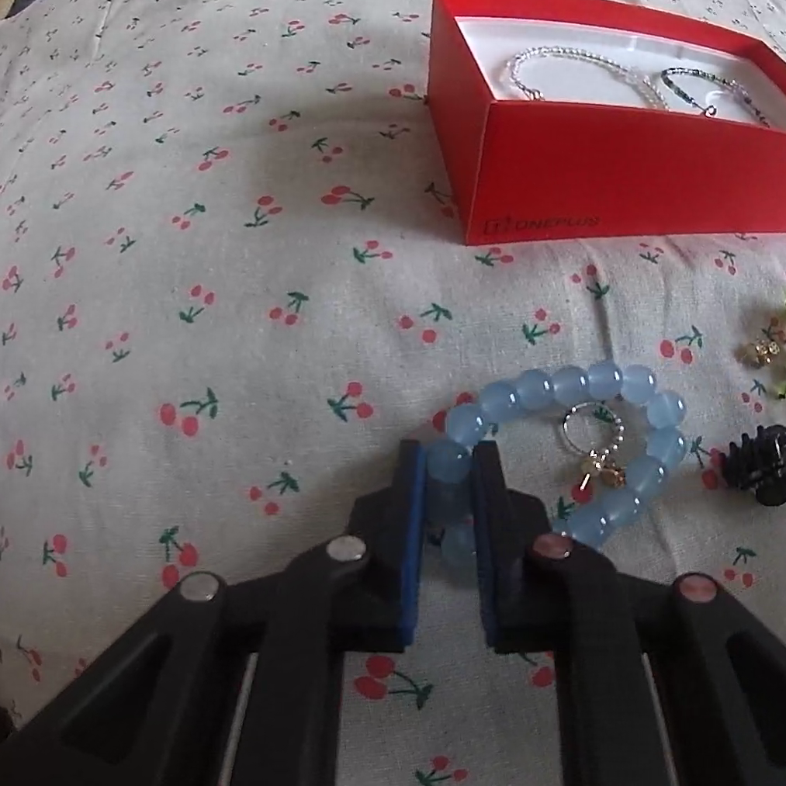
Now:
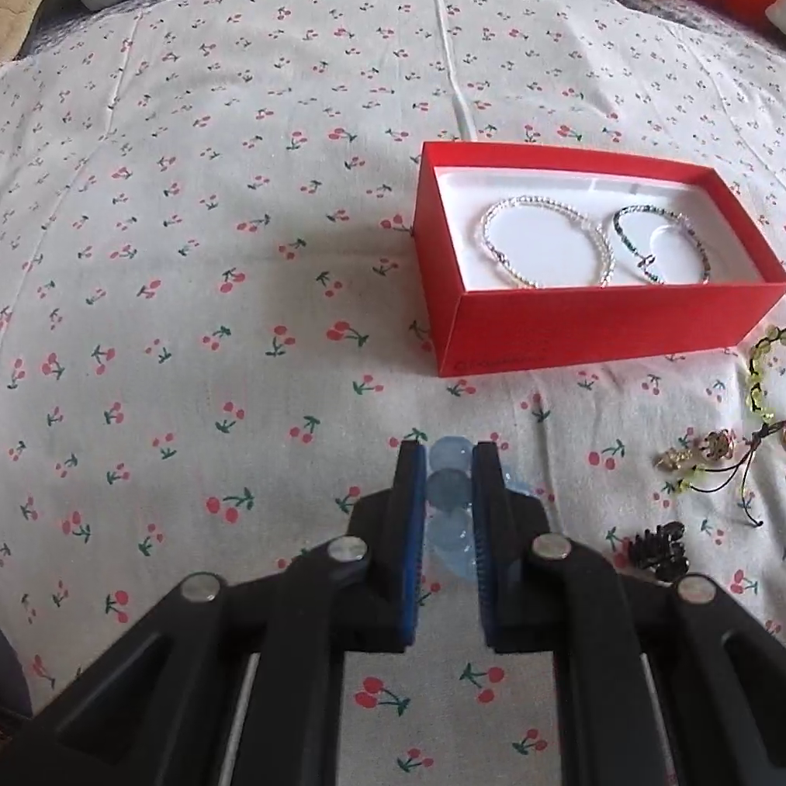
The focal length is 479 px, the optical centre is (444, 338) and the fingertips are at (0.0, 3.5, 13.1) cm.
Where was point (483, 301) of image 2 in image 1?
[517, 114]
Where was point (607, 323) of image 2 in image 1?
[668, 172]
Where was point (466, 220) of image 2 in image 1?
[491, 66]
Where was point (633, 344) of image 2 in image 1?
[698, 213]
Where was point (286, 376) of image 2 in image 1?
[269, 249]
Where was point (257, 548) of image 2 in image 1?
[223, 471]
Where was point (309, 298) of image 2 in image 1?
[302, 165]
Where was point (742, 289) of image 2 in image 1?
out of view
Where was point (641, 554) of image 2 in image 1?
[741, 467]
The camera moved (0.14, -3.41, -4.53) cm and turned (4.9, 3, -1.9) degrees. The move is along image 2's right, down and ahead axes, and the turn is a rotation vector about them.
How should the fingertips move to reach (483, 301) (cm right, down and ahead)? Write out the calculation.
In image 1: (517, 114)
Lens distortion: too large to triangulate
Depth by eye: about 16.5 cm
Right of the camera = (x - centre x) * depth / focal length = (483 - 444) * 16.5 / 479 = 1.3 cm
Down from the camera = (y - centre y) * depth / focal length = (301 - 338) * 16.5 / 479 = -1.3 cm
From the fingertips = (right, down, depth) - fingertips = (1.3, -1.3, 16.5) - (0.0, 3.5, 13.1) = (1.3, -4.8, 3.4) cm
Would the fingertips close on that exact spot? no
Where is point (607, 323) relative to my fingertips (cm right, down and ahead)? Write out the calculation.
In image 1: (668, 172)
Lens distortion: too large to triangulate
Depth by eye: about 19.1 cm
Right of the camera: about 6.8 cm
Down from the camera: about -0.6 cm
From the fingertips = (right, down, depth) - fingertips = (6.8, -0.6, 19.1) - (0.0, 3.5, 13.1) = (6.8, -4.1, 6.0) cm
Would the fingertips close on that exact spot? no
